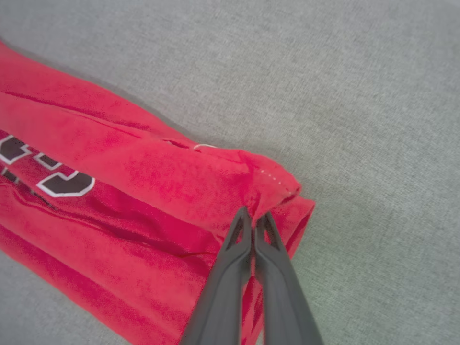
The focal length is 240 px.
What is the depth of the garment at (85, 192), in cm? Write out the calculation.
True span ≈ 13.2 cm
Endpoints: (43, 278), (131, 102)
Span in pixels = √((131 − 43)² + (278 − 102)²) = 197 px
Depth = focal length × true span / span in pixels = 240 × 13.2 / 197 = 16.1 cm
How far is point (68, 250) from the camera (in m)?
0.141
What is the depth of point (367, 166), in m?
0.166
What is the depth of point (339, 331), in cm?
14.8
